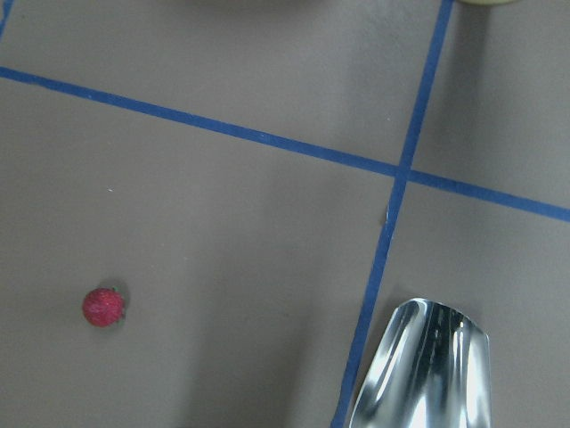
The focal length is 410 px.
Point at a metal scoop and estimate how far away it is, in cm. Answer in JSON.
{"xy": [426, 381], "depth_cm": 32.6}
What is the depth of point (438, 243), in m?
0.35
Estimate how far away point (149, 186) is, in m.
0.38
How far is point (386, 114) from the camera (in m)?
0.37
